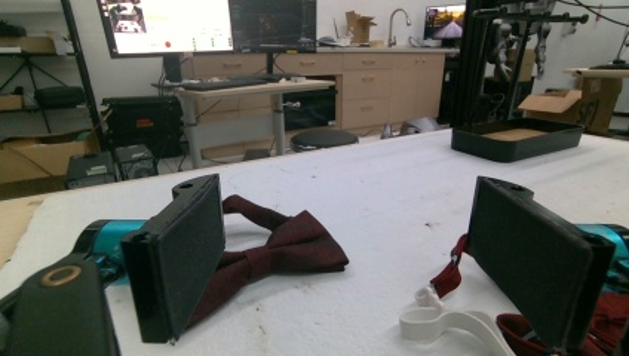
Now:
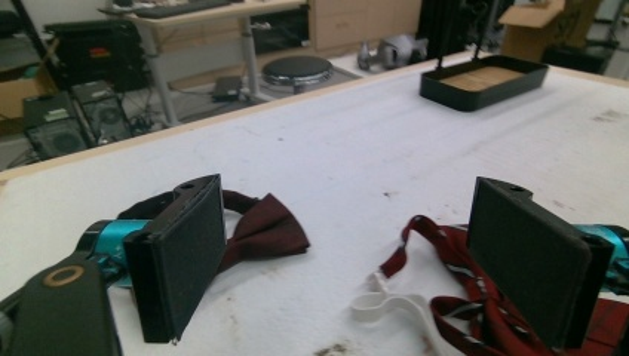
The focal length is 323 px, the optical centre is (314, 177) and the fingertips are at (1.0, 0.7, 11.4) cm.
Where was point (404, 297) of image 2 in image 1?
[464, 312]
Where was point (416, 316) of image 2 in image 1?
[480, 337]
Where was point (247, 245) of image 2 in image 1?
[279, 254]
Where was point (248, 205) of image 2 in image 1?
[280, 221]
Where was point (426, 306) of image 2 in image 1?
[493, 323]
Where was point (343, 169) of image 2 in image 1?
[379, 202]
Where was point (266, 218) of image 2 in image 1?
[300, 232]
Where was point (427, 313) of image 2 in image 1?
[496, 331]
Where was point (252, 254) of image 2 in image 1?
[285, 266]
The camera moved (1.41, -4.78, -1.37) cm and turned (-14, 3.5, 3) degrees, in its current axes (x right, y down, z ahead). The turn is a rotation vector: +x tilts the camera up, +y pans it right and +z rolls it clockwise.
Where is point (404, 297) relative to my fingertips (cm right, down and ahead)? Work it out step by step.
Match in image 1: (464, 312)
Lens distortion: small
Without the rotation = (464, 312) rotated by (14, -3.5, -3) degrees = (436, 218)
Disparity in y = 218 - 297 = -79 px
Pixels from centre = 218 - 177 = 41 px
Depth = (focal length · move down - pixels from centre · move ahead) / disparity = (323 · (-4.78) - 41 · (-1.37)) / (-79) = (-1543.94 - (-56.17)) / (-79) = -1487.77 / (-79) = 18.8 cm
Right of the camera = (x - centre x) · depth / focal length = (404 - 314) · 18.8 / 323 = 5.2 cm
Down from the camera = (y - centre y) · depth / focal length = (297 - 177) · 18.8 / 323 = 7.0 cm
From the fingertips = (right, down, depth) - fingertips = (5.2, 7.0, 18.8) - (1.0, 0.7, 11.4) = (4.2, 6.3, 7.4) cm
Is that point where the fingertips would close? no
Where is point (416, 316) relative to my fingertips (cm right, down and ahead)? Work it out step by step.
Match in image 1: (480, 337)
Lens distortion: small
Without the rotation = (480, 337) rotated by (14, -3.5, -3) degrees = (449, 238)
Disparity in y = 238 - 316 = -78 px
Pixels from centre = 238 - 177 = 61 px
Depth = (focal length · move down - pixels from centre · move ahead) / disparity = (323 · (-4.78) - 61 · (-1.37)) / (-78) = (-1543.94 - (-83.57)) / (-78) = -1460.37 / (-78) = 18.7 cm
Right of the camera = (x - centre x) · depth / focal length = (416 - 314) · 18.7 / 323 = 5.9 cm
Down from the camera = (y - centre y) · depth / focal length = (316 - 177) · 18.7 / 323 = 8.0 cm
From the fingertips = (right, down, depth) - fingertips = (5.9, 8.0, 18.7) - (1.0, 0.7, 11.4) = (4.9, 7.3, 7.3) cm
Is that point where the fingertips would close? no
